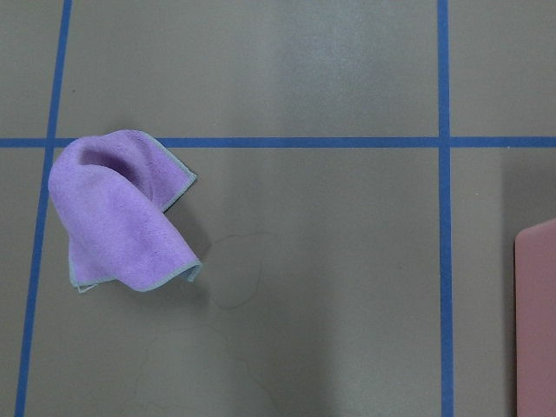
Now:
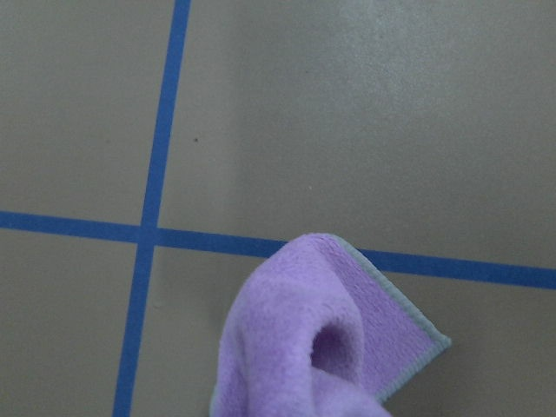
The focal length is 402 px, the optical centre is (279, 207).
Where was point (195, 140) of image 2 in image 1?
[73, 91]
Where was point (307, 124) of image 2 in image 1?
[129, 77]
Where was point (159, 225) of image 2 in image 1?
[56, 136]
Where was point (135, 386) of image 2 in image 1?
[46, 218]
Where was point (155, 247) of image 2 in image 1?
[55, 148]
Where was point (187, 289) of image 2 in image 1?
hidden
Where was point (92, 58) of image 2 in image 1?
[18, 53]
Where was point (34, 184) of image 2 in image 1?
out of view
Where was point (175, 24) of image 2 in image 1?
[61, 31]
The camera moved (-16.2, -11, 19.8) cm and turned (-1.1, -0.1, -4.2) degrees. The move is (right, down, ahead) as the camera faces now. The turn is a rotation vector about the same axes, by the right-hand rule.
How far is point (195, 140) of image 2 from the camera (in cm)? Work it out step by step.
Same point in image 1: (73, 91)
Lens distortion: small
With the camera's turn undone = (73, 91) rotated by (1.1, 0.1, 4.2) degrees = (82, 68)
Disparity in x = 82 − 195 = -113 px
Pixels from centre = 82 − 279 = -197 px
Depth = (focal length × move right − pixels from centre × move ahead) / disparity = (402 × (-16.2) − (-197) × 19.8) / (-113) = (-6512.4 − (-3900.6)) / (-113) = -2611.8 / (-113) = 23.1 cm
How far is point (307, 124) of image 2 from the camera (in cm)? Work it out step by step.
Same point in image 1: (129, 77)
Lens distortion: small
With the camera's turn undone = (129, 77) rotated by (1.1, 0.1, 4.2) degrees = (139, 58)
Disparity in x = 139 − 307 = -168 px
Pixels from centre = 139 − 279 = -140 px
Depth = (focal length × move right − pixels from centre × move ahead) / disparity = (402 × (-16.2) − (-140) × 19.8) / (-168) = (-6512.4 − (-2772)) / (-168) = -3740.4 / (-168) = 22.3 cm
